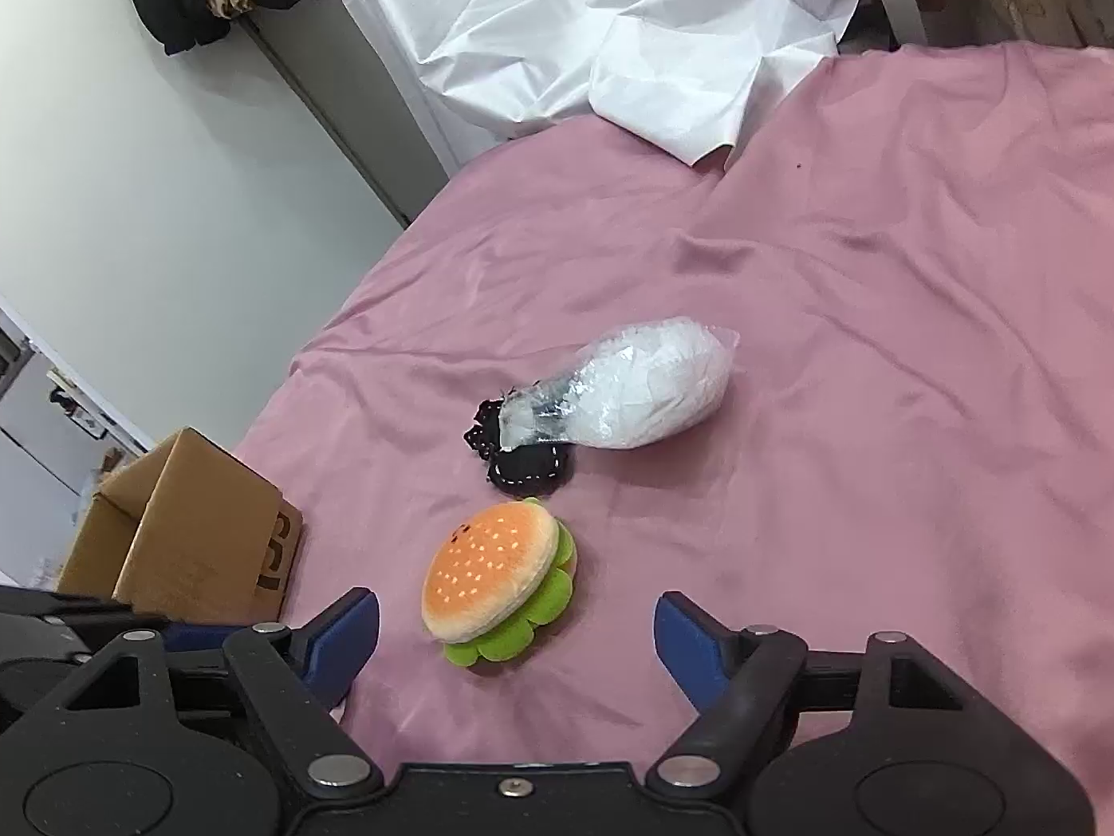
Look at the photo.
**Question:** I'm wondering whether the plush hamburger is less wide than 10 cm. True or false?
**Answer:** true

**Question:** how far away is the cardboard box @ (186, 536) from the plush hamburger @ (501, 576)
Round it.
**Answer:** 18 cm

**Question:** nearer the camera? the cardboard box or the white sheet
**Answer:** the cardboard box

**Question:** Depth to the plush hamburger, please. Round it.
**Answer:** 19 cm

